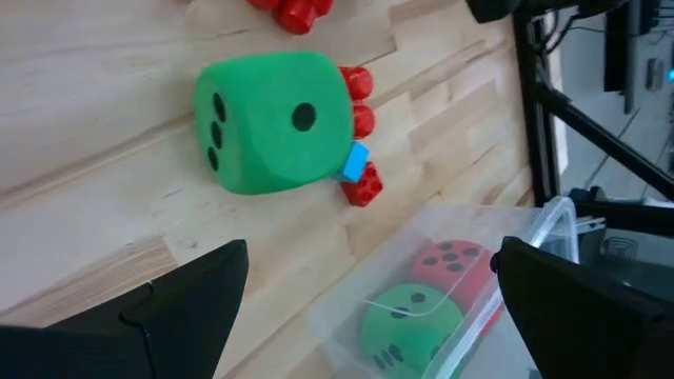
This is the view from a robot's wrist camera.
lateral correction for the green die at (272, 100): left
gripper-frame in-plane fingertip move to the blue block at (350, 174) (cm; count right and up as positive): -0.2, -3.0
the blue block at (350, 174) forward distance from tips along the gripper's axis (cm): 18.4
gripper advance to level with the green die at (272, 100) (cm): 9.6
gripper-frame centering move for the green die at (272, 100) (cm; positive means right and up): -4.8, 3.9
